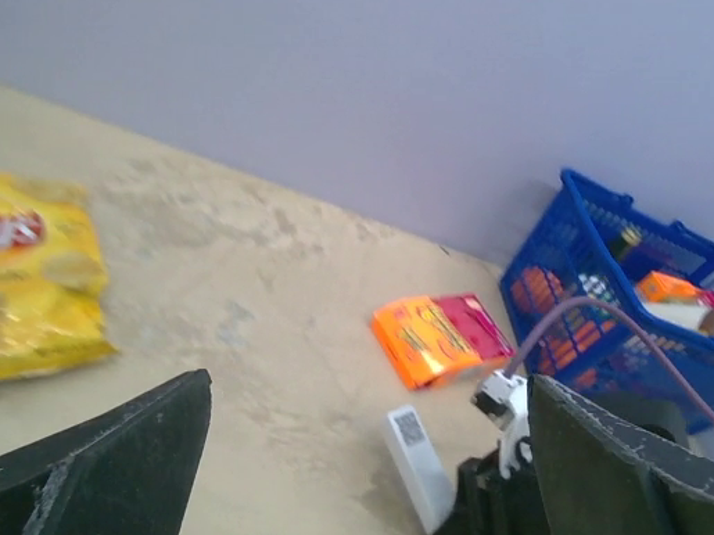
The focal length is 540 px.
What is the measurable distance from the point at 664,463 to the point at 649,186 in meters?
0.836

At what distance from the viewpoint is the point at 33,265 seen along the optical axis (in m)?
0.465

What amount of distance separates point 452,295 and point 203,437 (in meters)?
0.583

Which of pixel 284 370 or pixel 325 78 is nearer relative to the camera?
pixel 284 370

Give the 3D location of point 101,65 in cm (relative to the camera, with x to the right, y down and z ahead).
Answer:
(-28.8, -22.8, 64.4)

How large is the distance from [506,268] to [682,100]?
333 mm

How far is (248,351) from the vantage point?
546mm

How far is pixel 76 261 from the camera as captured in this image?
482 mm

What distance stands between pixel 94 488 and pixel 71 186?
0.544 metres

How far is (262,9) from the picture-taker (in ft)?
2.002

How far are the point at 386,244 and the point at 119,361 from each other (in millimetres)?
411

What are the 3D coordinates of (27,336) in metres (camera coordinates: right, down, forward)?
(-0.246, 0.052, 0.418)

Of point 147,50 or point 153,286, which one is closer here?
point 153,286

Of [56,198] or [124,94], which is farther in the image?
[124,94]

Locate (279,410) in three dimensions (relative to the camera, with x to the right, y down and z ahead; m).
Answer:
(-0.073, 0.137, 0.513)

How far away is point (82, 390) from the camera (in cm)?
44.5

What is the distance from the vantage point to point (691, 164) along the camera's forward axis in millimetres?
773

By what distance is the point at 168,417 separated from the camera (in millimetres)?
120

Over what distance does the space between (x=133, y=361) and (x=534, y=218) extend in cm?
60.9

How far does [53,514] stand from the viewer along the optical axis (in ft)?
0.263

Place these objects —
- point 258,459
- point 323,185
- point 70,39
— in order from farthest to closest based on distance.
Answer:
point 323,185 → point 70,39 → point 258,459

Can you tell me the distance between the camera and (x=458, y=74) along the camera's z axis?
66.9 cm

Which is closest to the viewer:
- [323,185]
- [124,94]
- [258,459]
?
[258,459]
